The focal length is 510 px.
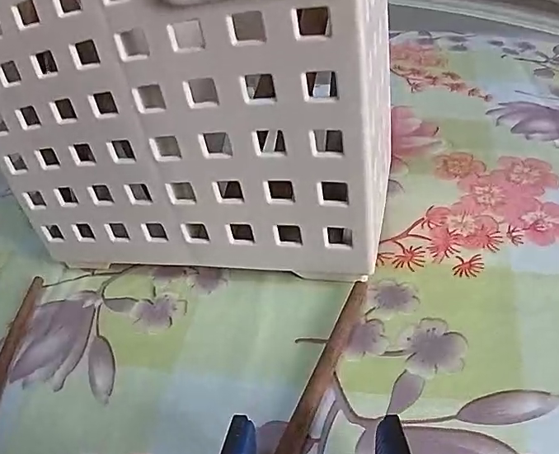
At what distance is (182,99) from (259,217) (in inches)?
1.86

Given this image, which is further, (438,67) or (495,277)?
(438,67)

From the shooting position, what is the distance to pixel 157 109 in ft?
0.48

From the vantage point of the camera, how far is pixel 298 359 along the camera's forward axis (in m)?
0.16

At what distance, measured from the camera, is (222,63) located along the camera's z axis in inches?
5.22

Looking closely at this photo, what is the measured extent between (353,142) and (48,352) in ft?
0.45

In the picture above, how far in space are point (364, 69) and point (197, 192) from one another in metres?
0.07

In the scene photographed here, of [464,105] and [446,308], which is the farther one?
[464,105]

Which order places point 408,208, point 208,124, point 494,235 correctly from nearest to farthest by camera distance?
1. point 208,124
2. point 494,235
3. point 408,208

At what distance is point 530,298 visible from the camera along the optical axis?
0.16 meters

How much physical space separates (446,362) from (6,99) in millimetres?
172

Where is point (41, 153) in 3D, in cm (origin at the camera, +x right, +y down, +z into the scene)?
(-8.7, -3.0, 17.3)

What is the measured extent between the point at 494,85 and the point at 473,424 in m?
0.23

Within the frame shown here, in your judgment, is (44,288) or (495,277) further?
(44,288)

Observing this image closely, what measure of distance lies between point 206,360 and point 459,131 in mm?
176

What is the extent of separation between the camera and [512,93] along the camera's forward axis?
0.28m

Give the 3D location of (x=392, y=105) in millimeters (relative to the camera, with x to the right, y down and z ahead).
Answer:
(64, -72, 284)

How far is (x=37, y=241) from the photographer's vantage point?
24.1 cm

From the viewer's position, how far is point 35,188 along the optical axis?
7.21 inches

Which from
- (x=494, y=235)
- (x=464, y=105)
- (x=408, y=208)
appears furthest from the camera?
(x=464, y=105)

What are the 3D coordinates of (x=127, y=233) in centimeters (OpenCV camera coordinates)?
(-5.9, 0.1, 19.2)

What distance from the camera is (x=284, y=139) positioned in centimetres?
14.5

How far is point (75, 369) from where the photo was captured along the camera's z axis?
0.17m
